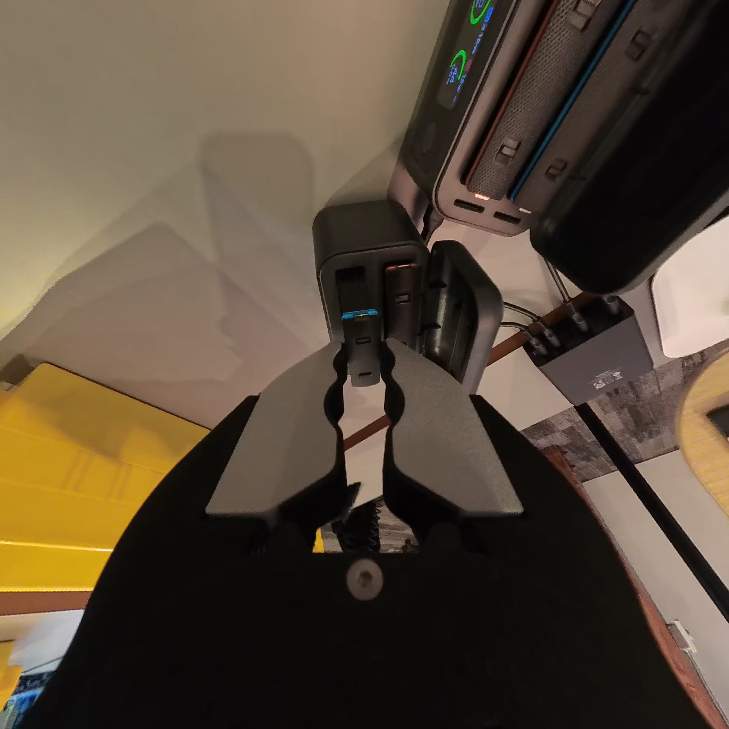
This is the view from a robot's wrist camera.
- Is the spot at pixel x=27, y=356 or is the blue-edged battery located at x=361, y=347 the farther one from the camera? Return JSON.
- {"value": "spot at pixel x=27, y=356"}
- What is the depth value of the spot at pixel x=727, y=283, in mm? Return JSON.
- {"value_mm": 228}
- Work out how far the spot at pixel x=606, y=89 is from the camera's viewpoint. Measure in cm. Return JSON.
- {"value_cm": 8.6}
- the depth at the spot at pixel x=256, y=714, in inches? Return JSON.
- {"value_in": 1.5}
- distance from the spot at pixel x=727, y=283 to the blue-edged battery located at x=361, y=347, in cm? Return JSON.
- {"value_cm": 29.5}
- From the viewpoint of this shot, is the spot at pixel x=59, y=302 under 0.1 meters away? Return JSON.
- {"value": false}
